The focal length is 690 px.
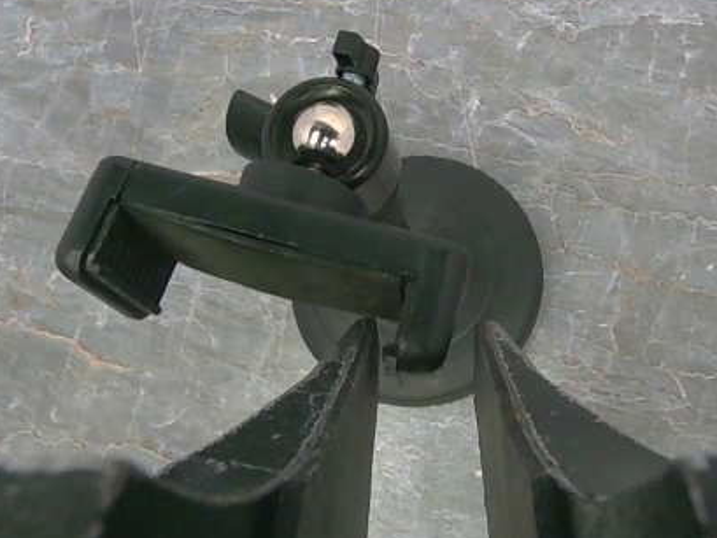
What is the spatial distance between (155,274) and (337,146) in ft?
0.15

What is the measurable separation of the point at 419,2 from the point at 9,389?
274mm

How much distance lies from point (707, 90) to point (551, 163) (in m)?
0.08

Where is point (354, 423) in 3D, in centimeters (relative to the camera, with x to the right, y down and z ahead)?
(0.0, 2.3, 10.5)

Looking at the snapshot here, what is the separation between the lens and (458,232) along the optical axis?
0.29 m

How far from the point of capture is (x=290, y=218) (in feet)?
0.41

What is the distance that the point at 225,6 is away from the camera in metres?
0.37

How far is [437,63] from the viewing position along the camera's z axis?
333mm

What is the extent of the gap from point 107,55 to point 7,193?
0.289ft

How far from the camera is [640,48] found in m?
0.31

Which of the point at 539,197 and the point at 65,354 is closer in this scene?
the point at 539,197

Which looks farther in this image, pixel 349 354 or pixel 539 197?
pixel 539 197

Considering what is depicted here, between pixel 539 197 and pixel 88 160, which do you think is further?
pixel 88 160

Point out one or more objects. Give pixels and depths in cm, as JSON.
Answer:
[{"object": "clamp holder", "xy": [255, 246], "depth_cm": 12.7}]

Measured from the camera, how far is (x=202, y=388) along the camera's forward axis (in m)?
0.32

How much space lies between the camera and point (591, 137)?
12.15 inches

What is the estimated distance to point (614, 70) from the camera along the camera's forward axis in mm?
313

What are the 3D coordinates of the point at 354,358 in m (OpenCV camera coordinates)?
(0.000, 0.015, 0.120)
